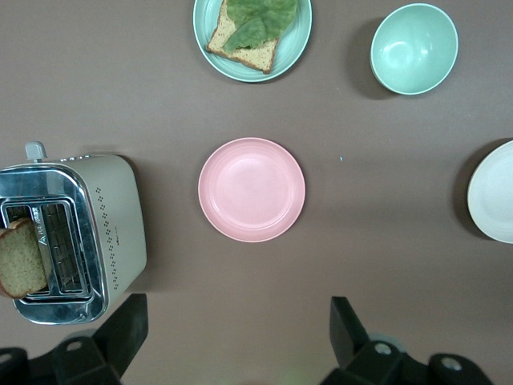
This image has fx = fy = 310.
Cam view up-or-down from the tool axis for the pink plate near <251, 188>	up
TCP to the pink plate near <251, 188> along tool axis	439 millimetres
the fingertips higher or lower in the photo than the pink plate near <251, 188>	lower
